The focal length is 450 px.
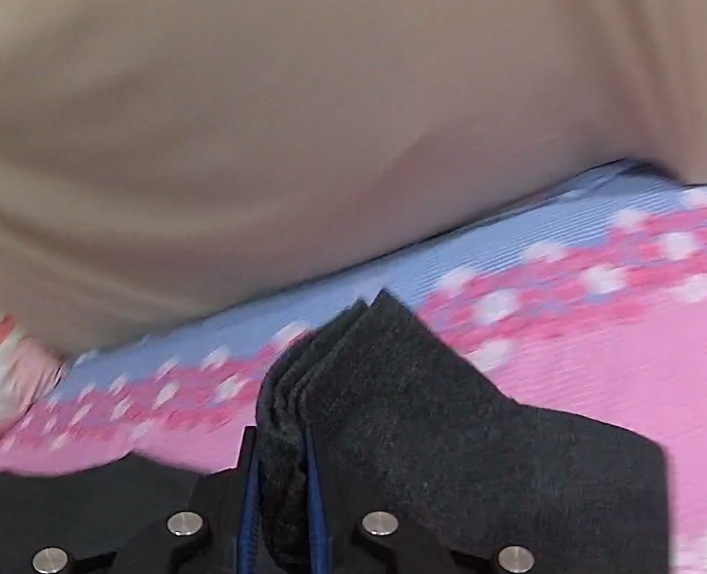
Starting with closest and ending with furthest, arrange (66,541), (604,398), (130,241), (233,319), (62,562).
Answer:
1. (62,562)
2. (604,398)
3. (66,541)
4. (130,241)
5. (233,319)

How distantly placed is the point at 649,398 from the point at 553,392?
2.71 inches

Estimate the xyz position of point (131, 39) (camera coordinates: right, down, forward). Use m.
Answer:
(-0.173, -0.212, 0.298)

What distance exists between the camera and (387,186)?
16.36 inches

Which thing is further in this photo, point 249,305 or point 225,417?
point 249,305

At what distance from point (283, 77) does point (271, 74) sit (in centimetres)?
1.0

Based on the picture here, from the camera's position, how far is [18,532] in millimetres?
333

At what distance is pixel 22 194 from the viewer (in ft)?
1.350

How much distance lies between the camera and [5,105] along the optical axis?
1.074 feet

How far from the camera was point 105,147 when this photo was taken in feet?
1.220

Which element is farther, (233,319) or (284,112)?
(233,319)

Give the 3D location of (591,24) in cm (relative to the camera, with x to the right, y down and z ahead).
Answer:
(21.3, -22.6, 29.7)

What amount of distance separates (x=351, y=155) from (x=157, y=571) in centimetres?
36.9

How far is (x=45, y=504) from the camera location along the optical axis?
360 millimetres

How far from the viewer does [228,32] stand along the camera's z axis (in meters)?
0.304

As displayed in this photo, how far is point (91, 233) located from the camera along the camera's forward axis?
0.452 m

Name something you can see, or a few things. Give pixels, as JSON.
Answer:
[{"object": "pants", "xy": [432, 432]}]

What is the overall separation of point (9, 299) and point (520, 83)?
803 mm
